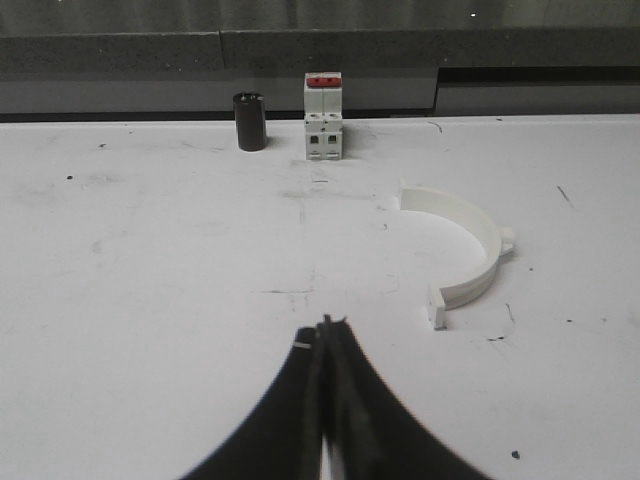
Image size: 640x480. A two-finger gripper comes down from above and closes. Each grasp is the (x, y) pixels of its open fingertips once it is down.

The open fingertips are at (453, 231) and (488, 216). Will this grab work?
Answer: Yes

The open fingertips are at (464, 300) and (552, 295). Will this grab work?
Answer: No

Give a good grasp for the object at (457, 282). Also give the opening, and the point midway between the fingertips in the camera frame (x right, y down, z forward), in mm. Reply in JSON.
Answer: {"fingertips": [[470, 245], [523, 244]], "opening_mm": 39, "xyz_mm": [133, 12, 365]}

